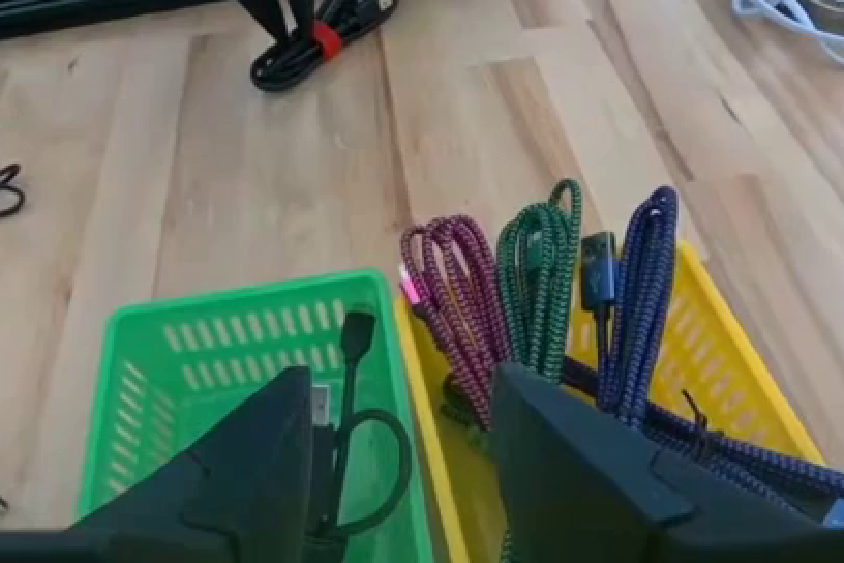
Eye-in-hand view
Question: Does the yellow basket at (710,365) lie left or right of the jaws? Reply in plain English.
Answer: In the photo, the yellow basket at (710,365) is found to the right of the gripper.

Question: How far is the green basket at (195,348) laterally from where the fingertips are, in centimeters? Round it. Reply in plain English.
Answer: The TCP must translate sideways to align with the green basket at (195,348), by 7 centimeters left.

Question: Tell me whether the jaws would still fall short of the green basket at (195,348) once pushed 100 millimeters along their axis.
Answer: Yes.

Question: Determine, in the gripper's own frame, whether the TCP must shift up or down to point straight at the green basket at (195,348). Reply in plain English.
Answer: In the tool frame, pointing straight at the green basket at (195,348) requires the gripper to move down.

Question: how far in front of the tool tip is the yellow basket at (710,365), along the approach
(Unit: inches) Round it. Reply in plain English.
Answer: The forward offset of the yellow basket at (710,365) from the gripper's fingertips along the tool axis is 4 inches.

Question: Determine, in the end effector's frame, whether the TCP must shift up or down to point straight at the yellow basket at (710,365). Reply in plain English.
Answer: In the gripper's own frame, pointing straight at the yellow basket at (710,365) requires the gripper to move down.

